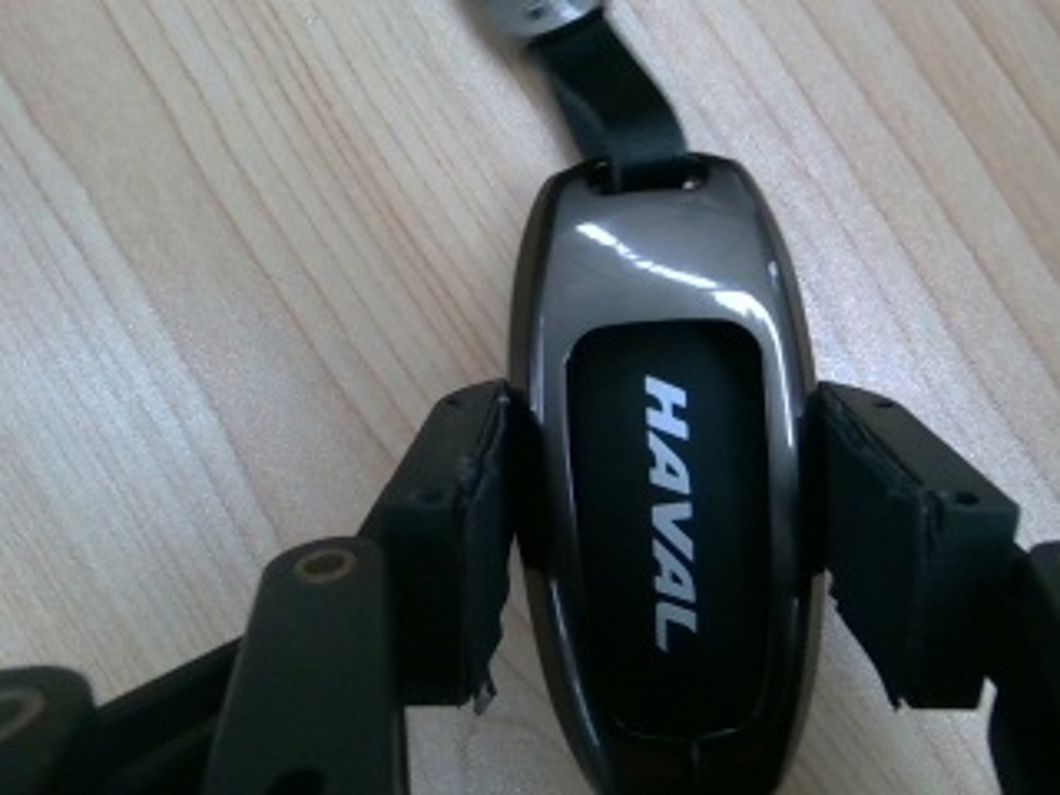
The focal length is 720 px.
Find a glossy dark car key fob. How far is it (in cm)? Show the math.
Location: (657, 339)
Edge pixels: (545, 480), (796, 471)
Apparent size = sqrt((796 - 545)^2 + (480 - 471)^2) = 251 px
Physical size ≈ 2.9 cm
Distance from the camera = focal length * physical size / apparent size = 720 * 2.9 / 251 = 8.3 cm
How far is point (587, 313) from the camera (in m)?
0.082
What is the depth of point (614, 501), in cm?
8.4
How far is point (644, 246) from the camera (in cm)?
8.2
